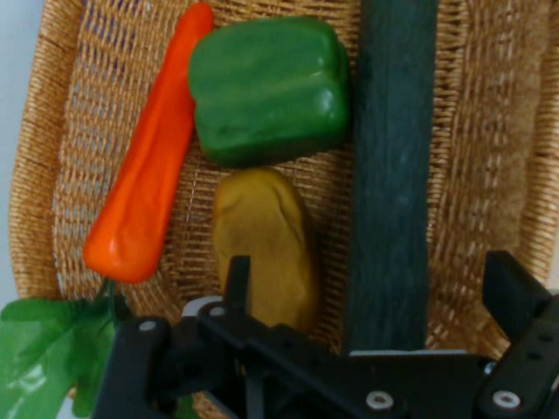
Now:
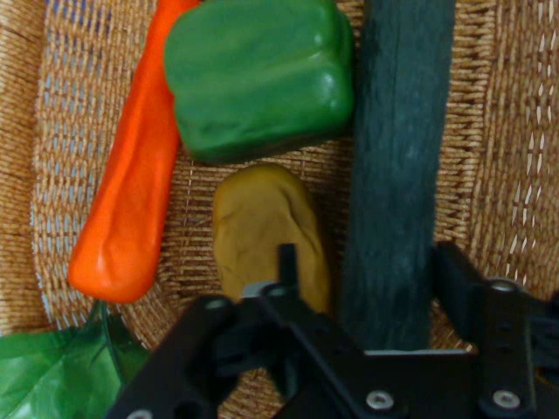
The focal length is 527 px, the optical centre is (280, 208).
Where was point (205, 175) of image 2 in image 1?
[208, 178]
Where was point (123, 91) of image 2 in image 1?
[141, 100]
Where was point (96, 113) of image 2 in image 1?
[116, 117]
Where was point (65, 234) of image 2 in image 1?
[81, 222]
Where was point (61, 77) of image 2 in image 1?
[88, 84]
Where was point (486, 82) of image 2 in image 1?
[454, 109]
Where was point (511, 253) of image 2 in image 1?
[469, 256]
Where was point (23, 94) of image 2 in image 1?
[55, 96]
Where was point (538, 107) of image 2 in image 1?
[496, 132]
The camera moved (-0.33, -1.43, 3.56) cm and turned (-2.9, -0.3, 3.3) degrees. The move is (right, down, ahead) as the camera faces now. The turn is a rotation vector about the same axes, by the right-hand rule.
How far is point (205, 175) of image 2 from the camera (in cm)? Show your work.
In image 1: (208, 178)
Lens distortion: small
Corrected for the turn = (208, 178) rotated by (2.9, 0.3, -3.3) degrees = (208, 155)
Shift in y = 155 - 175 = -20 px
Pixels from centre = 155 - 208 = -53 px
Depth = (focal length · move down - pixels from centre · move ahead) / shift = (527 · (-1.43) - (-53) · 3.56) / (-20) = (-753.61 - (-188.68)) / (-20) = -564.93 / (-20) = 28.2 cm
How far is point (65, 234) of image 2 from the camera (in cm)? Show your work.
In image 1: (81, 222)
Lens distortion: small
Corrected for the turn = (81, 222) rotated by (2.9, 0.3, -3.3) degrees = (85, 207)
Shift in y = 207 - 234 = -27 px
Pixels from centre = 207 - 208 = -1 px
Depth = (focal length · move down - pixels from centre · move ahead) / shift = (527 · (-1.43) - (-1) · 3.56) / (-27) = (-753.61 - (-3.56)) / (-27) = -750.05 / (-27) = 27.8 cm
